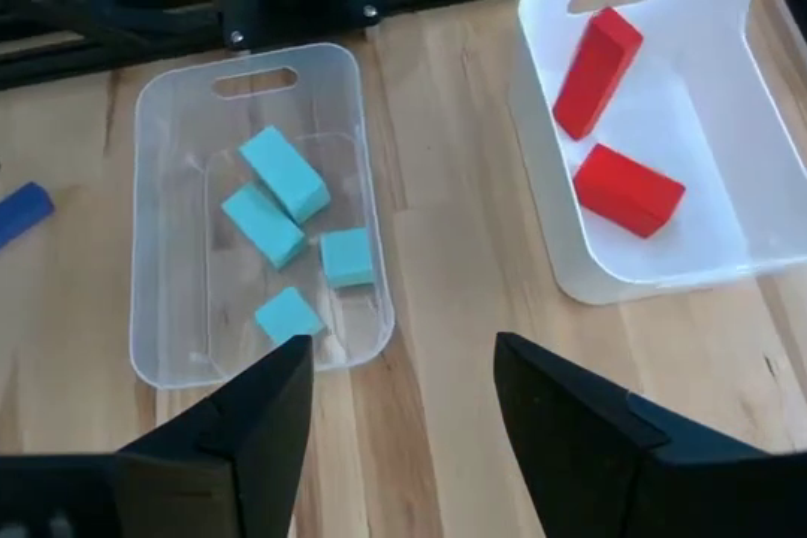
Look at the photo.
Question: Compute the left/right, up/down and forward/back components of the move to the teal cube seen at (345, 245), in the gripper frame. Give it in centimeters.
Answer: 2.2 cm to the left, then 3.7 cm down, then 19.6 cm forward

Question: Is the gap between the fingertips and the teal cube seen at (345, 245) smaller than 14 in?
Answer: Yes

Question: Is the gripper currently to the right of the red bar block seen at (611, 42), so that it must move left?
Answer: No

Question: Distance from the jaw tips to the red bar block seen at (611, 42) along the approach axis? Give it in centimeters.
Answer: Approximately 19.9 cm

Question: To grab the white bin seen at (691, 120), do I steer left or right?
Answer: Right

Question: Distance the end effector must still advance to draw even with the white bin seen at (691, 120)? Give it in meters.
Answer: Approximately 0.266 m

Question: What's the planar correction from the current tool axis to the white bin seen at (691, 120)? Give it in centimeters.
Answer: 22.4 cm to the right, then 3.6 cm up

